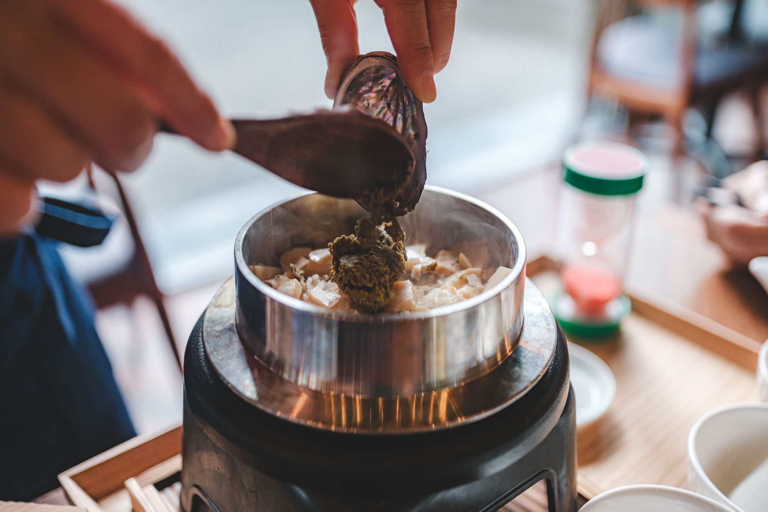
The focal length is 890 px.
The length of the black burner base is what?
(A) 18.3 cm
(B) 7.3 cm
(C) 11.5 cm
A
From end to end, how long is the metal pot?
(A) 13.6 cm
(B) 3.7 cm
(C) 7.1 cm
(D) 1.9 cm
A
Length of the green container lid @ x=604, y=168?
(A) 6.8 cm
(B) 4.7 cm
A
